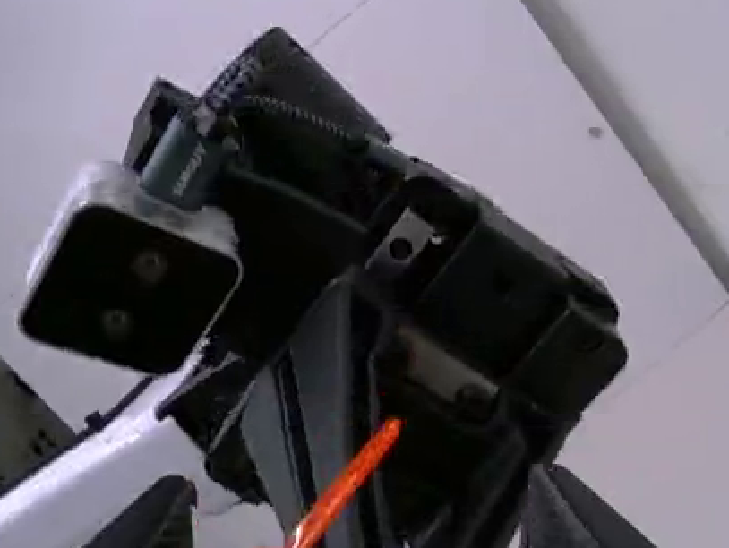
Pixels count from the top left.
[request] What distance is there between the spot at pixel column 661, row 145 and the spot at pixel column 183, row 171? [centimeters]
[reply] around 84.1 cm
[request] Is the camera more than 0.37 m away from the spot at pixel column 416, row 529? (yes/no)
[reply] no
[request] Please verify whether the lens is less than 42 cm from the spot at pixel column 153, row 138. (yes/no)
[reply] yes
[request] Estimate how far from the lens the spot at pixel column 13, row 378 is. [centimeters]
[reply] around 180.4 cm
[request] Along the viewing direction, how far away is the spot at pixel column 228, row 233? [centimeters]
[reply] around 17.3 cm
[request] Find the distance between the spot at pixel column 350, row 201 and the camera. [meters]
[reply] around 0.227 m
